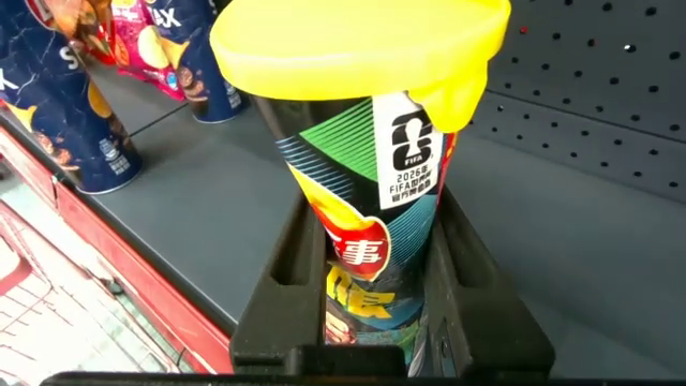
Depth to the spot at pixel 494,361, please.

66 mm.

Depth to the spot at pixel 551,108, please.

316 mm.

Depth to the spot at pixel 206,220, please.

304 mm.

Depth to the spot at pixel 310,293, please.

80 mm.

Depth to the spot at pixel 116,151, please.

327 mm.

Depth to the spot at pixel 617,258, please.

264 mm.

What distance is the spot at pixel 516,152 from the camera at?

355 mm.

Determine the distance from the spot at pixel 617,258 to the spot at pixel 310,293.

279 mm.

